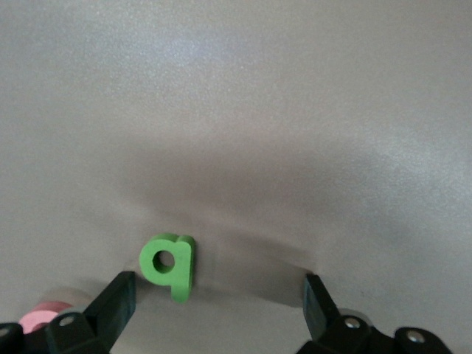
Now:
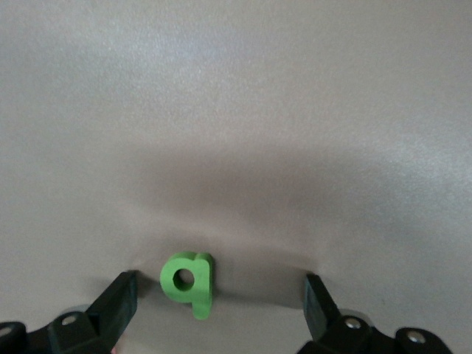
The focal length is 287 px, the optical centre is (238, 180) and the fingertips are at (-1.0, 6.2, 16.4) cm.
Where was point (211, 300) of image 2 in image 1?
[191, 284]
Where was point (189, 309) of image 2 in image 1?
[167, 292]
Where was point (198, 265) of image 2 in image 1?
[180, 248]
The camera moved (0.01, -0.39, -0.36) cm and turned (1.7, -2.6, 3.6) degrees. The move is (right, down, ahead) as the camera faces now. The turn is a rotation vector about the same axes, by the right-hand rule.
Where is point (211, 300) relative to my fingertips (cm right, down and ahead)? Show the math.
Same point in image 1: (191, 284)
Lens distortion: small
Corrected for the turn = (191, 284) rotated by (-1.7, 2.6, -3.6) degrees = (211, 295)
Parallax in y = 295 - 300 = -5 px, too small to triangulate
Depth ≈ 14.5 cm
Right of the camera = (x - centre x) * depth / focal length = (211 - 238) * 14.5 / 287 = -1.4 cm
Down from the camera = (y - centre y) * depth / focal length = (300 - 180) * 14.5 / 287 = 6.1 cm
Offset = (right, down, depth) - fingertips = (-1.4, 6.1, 14.5) - (-1.0, 6.2, 16.4) = (-0.4, -0.1, -1.9) cm
Between the fingers? yes
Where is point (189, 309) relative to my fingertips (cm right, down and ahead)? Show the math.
Same point in image 1: (167, 292)
Lens distortion: small
Corrected for the turn = (167, 292) rotated by (-1.7, 2.6, -3.6) degrees = (187, 305)
Parallax in y = 305 - 309 = -4 px, too small to triangulate
Depth ≈ 14.9 cm
Right of the camera = (x - centre x) * depth / focal length = (189 - 238) * 14.9 / 287 = -2.5 cm
Down from the camera = (y - centre y) * depth / focal length = (309 - 180) * 14.9 / 287 = 6.7 cm
Offset = (right, down, depth) - fingertips = (-2.5, 6.7, 14.9) - (-1.0, 6.2, 16.4) = (-1.5, 0.5, -1.5) cm
Between the fingers? yes
